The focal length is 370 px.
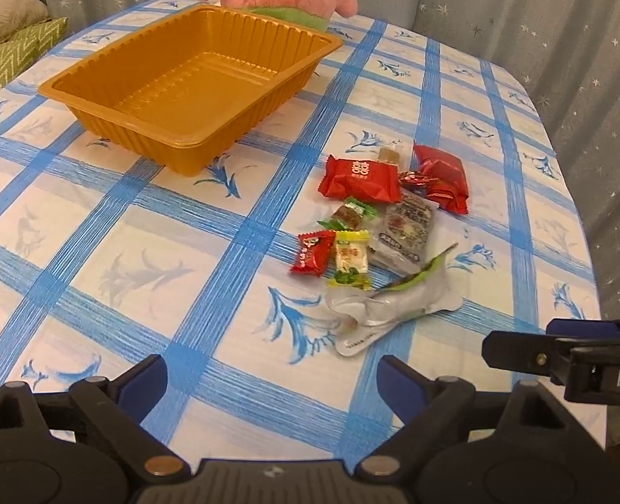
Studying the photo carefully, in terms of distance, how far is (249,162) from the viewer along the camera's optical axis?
12.78 inches

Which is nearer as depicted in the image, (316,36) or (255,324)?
(255,324)

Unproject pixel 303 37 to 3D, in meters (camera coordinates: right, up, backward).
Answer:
(-0.002, 0.259, -0.394)

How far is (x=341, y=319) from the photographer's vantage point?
22.7cm

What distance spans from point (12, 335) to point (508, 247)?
1.369 feet

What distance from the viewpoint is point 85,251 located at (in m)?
0.239

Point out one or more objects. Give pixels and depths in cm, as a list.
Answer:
- blue checked cloth [84, 233]: 24.9 cm
- silver pouch [387, 310]: 23.3 cm
- dark printed pouch [404, 233]: 27.4 cm
- empty orange plastic tray [103, 74]: 32.2 cm

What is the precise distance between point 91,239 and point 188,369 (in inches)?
5.18

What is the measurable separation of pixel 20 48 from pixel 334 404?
41.81 inches

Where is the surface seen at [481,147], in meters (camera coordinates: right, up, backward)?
(0.215, 0.130, -0.412)

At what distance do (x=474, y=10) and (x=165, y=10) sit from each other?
0.655 metres

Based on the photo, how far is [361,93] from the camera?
434 millimetres

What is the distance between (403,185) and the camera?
31.2 centimetres

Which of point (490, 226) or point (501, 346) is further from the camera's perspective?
point (490, 226)

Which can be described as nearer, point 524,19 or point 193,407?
point 193,407

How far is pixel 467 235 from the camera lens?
0.315 meters

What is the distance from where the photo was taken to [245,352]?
21.9 centimetres

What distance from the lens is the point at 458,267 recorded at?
0.290m
